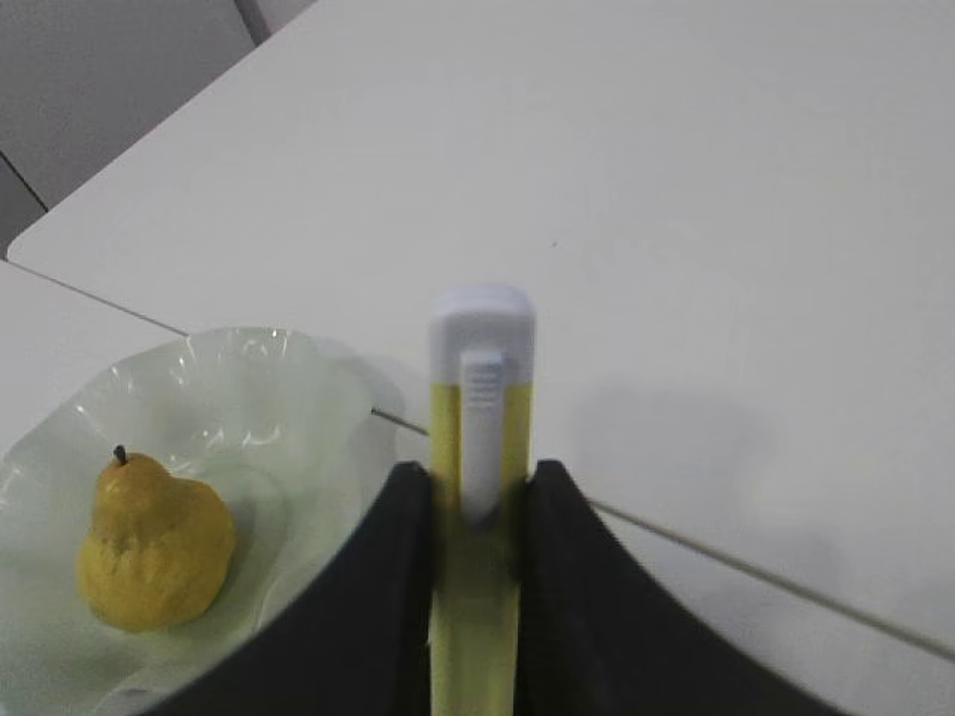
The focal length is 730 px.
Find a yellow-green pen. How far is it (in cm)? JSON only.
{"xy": [482, 324], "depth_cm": 10.2}
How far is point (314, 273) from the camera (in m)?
0.56
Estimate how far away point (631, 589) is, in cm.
8.1
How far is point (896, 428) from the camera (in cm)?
35.8
